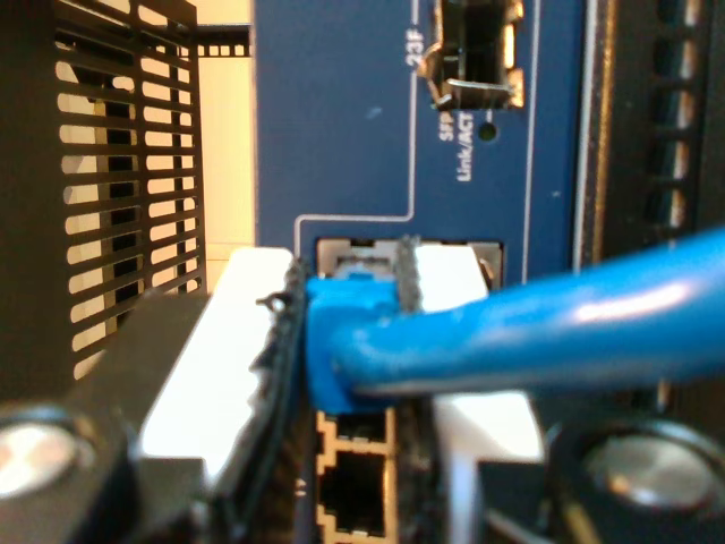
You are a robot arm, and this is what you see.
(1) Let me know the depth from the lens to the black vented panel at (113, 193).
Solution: That's 36.7 cm.
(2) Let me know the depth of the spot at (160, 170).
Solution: That's 43.2 cm.
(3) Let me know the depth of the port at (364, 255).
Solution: That's 9.7 cm.
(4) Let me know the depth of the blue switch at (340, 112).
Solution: That's 9.4 cm.
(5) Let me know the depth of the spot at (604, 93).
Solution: That's 8.1 cm.
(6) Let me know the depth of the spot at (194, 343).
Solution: That's 7.9 cm.
